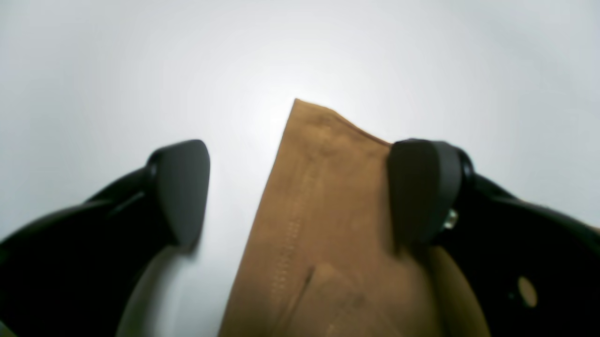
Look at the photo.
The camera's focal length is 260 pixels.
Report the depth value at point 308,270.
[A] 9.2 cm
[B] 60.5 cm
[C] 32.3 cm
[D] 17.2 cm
[A] 9.2 cm
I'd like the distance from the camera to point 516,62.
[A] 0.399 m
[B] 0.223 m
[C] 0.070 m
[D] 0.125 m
[D] 0.125 m
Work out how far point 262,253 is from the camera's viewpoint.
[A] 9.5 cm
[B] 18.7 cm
[A] 9.5 cm
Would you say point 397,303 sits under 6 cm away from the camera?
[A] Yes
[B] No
[B] No
